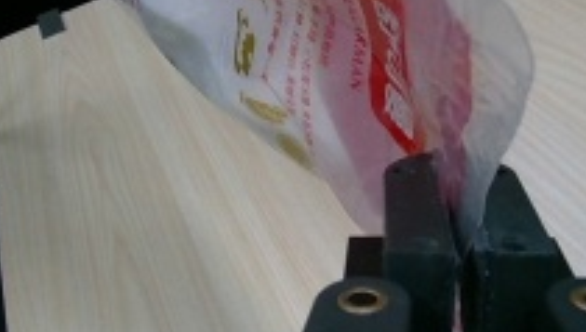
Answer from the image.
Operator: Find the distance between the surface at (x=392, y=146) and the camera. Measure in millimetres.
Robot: 143 millimetres.
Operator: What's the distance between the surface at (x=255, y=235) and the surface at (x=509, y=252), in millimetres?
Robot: 277 millimetres.
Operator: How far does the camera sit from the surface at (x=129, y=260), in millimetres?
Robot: 361 millimetres.
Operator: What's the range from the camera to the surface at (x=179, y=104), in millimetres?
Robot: 451 millimetres.
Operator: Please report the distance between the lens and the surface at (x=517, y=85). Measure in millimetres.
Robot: 81 millimetres.
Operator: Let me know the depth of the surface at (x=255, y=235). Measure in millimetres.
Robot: 346 millimetres.
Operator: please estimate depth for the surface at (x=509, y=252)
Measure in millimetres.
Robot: 74 millimetres.
